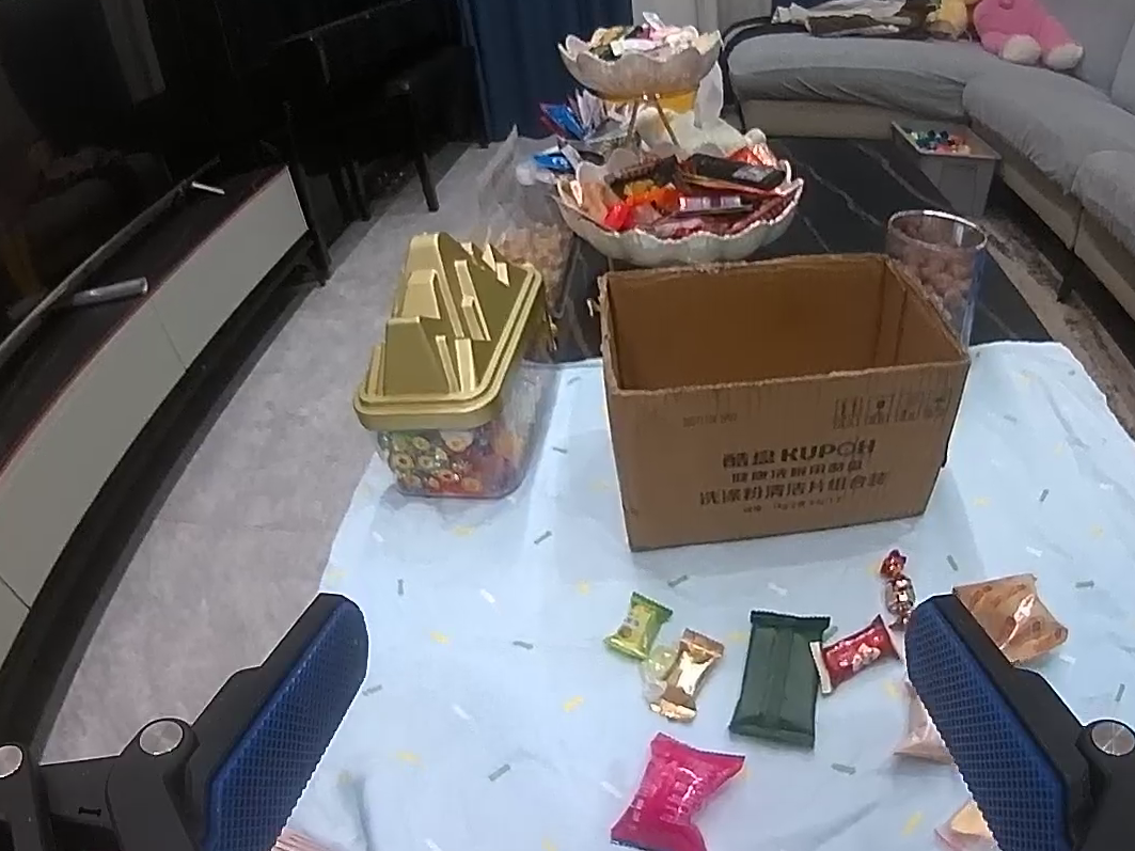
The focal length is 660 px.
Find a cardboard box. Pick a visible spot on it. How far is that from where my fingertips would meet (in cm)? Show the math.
Where the fingertips would meet: at (635, 584), depth ≈ 13.1 cm
Cardboard box: at (794, 393), depth ≈ 38.2 cm
Forward = object depth - fingertip depth = 38.2 - 13.1 = 25.1 cm
Right of the fingertips ≈ 9.4 cm
Down from the fingertips ≈ -4.6 cm
Straight-line distance = √(forward² + right² + down²) = √(25.1² + 9.4² + (-4.6)²) = 27.2 cm
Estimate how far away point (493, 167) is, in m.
0.688
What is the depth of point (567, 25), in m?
2.363
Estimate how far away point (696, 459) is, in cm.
41.5
